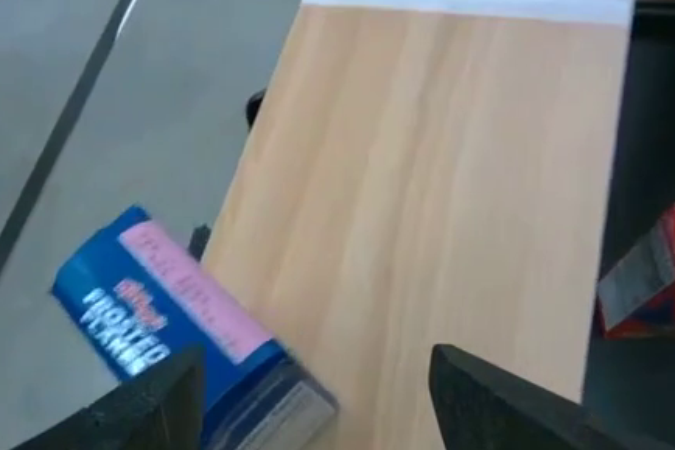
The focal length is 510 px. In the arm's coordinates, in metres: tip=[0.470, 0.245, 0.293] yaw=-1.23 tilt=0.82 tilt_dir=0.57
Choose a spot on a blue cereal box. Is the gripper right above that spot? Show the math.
Blue cereal box: at (179, 323)
Where the gripper would land: (366, 443)
Offset right in the image ≈ -0.043 m
Offset up in the image ≈ 0.019 m
Image right, in the arm's axes = (cos(yaw), sin(yaw)) = (cos(-1.23), sin(-1.23)) = (0.334, -0.942)
Image up, in the arm's axes = (-sin(yaw), cos(yaw)) = (0.942, 0.334)
Move = offset right × image right + offset up × image up = -0.043 × (0.334, -0.942) + 0.019 × (0.942, 0.334) = (0.004, 0.047) m
Target = tip + move = (0.470, 0.245) + (0.004, 0.047) = (0.474, 0.292) m
Distance to move = √(0.004² + 0.047²) = 0.047 m
Lined up (within 0.02 m)? 0.047 ≥ 0.02, so no
